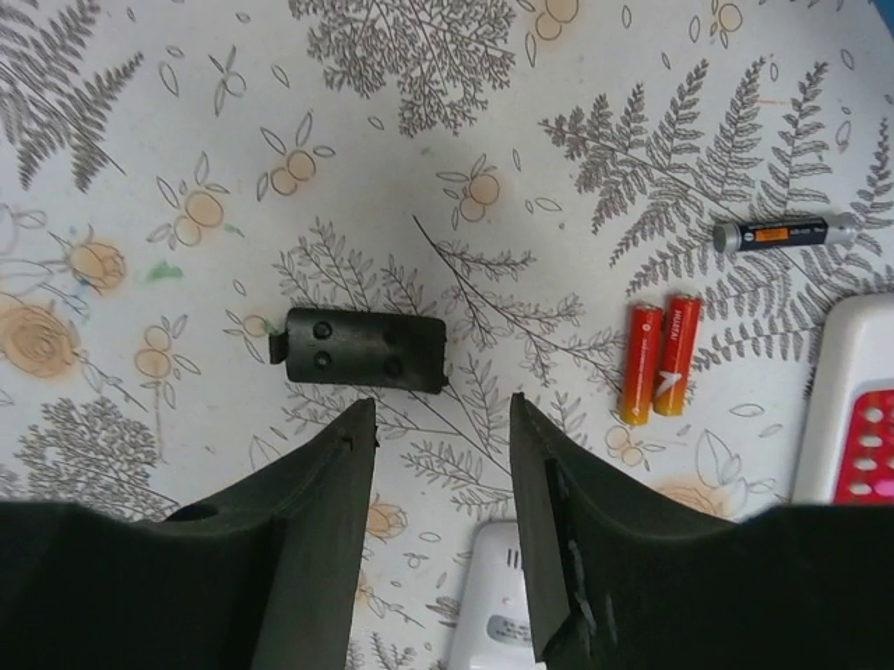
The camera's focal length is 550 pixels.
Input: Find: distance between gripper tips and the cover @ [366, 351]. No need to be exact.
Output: 0.05 metres
